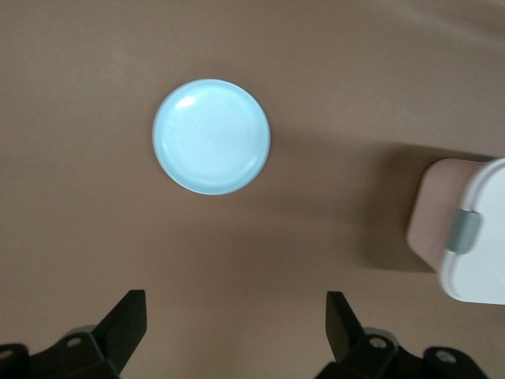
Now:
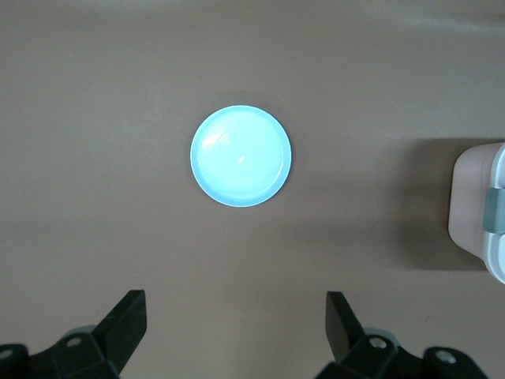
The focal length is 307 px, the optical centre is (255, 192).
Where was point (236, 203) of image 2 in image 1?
[201, 189]
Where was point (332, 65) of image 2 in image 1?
[325, 50]
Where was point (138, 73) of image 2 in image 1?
[93, 17]
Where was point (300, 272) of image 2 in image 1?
[260, 263]
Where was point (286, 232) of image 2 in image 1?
[252, 223]
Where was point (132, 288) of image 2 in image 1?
[72, 270]
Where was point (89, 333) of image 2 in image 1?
on the gripper
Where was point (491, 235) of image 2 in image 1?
[451, 253]
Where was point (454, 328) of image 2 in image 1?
[393, 320]
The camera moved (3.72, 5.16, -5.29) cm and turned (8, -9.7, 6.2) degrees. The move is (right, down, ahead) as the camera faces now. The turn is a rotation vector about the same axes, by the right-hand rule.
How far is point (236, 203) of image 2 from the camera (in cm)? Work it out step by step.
Match in image 1: (201, 189)
Lens distortion: small
With the camera's turn undone = (201, 189) rotated by (-8, 9.7, -6.2) degrees = (256, 235)
Disparity in y = 235 - 203 = 32 px
Pixels from centre = 235 - 192 = 43 px
Depth = (focal length * move down - pixels from centre * move ahead) / disparity = (307 * 5.16 - 43 * (-5.29)) / 32 = (1584.12 - (-227.47)) / 32 = 1811.59 / 32 = 56.6 cm
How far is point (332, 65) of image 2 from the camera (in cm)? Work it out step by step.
Match in image 1: (325, 50)
Lens distortion: small
With the camera's turn undone = (325, 50) rotated by (-8, 9.7, -6.2) degrees = (363, 84)
Disparity in x = 363 - 332 = 31 px
Pixels from centre = 363 - 255 = 108 px
Depth = (focal length * move right - pixels from centre * move ahead) / disparity = (307 * 3.72 - 108 * (-5.29)) / 31 = (1142.04 - (-571.32)) / 31 = 1713.36 / 31 = 55.3 cm
